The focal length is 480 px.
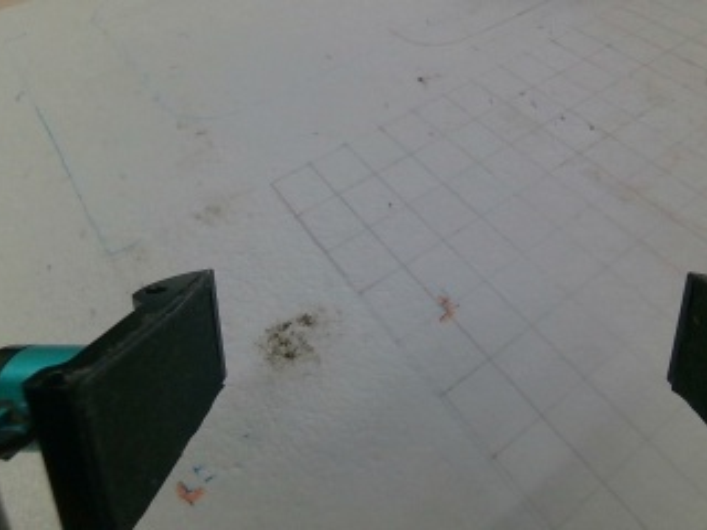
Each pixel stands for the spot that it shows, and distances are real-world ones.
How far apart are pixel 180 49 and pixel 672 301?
11.20 inches

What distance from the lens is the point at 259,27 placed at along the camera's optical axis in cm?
29.5

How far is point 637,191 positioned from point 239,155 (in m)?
0.175

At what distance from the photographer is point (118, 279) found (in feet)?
0.621

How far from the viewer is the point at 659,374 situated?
0.142 m

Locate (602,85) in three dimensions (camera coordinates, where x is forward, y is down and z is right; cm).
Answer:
(23.4, -9.3, 12.8)

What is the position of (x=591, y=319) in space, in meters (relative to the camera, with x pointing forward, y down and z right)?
(0.157, 0.019, 0.081)

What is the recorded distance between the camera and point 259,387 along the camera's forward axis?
0.156m

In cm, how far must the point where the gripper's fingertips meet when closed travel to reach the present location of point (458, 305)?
5.8

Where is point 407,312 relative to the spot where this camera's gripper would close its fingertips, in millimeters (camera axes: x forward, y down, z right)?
(55, 10, -1)

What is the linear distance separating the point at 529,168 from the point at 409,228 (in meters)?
0.062

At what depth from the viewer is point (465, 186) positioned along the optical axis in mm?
200

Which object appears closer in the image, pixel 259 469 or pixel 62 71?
pixel 259 469

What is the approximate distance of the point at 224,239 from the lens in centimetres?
19.6

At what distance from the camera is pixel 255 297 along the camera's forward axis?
7.00 inches

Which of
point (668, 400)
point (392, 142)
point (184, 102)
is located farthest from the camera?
point (184, 102)

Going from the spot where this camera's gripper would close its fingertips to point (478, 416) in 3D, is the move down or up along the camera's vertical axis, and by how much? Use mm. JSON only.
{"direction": "down", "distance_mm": 39}

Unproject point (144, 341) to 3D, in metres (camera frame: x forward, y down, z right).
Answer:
(0.073, 0.011, -0.030)

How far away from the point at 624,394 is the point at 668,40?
0.226 meters

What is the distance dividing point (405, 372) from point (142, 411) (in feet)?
0.311

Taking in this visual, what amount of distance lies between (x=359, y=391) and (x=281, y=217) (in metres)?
0.083

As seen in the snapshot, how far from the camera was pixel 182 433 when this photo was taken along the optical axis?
8.3 centimetres

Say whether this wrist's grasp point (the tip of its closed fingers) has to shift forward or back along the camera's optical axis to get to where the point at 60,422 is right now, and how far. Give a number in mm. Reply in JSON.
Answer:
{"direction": "back", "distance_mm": 51}

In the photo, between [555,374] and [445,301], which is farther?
[445,301]

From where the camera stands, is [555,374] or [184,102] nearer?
[555,374]

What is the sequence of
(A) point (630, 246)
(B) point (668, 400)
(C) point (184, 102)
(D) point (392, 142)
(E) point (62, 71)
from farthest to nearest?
(E) point (62, 71) → (C) point (184, 102) → (D) point (392, 142) → (A) point (630, 246) → (B) point (668, 400)

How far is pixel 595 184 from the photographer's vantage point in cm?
19.4
